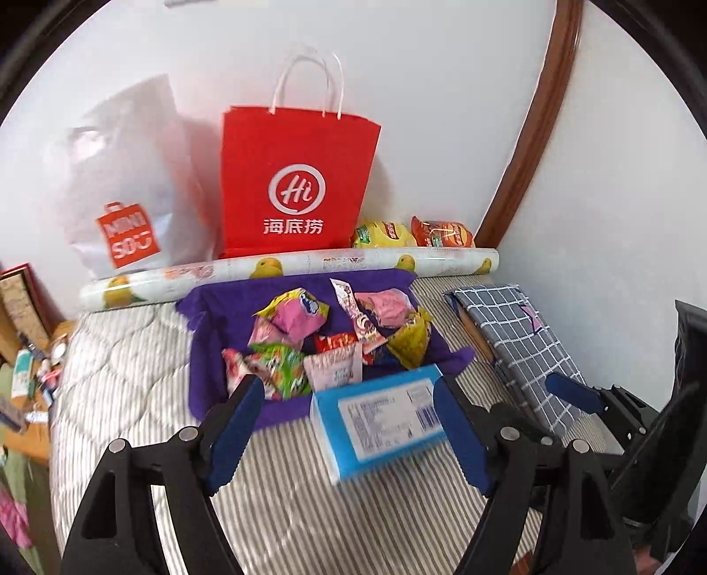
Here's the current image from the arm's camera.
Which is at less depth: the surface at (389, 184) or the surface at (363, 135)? the surface at (363, 135)
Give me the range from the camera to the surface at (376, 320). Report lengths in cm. about 42.1 centimeters
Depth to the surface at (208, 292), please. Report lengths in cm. about 35.4 centimeters
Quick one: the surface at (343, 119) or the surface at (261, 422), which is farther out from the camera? the surface at (343, 119)
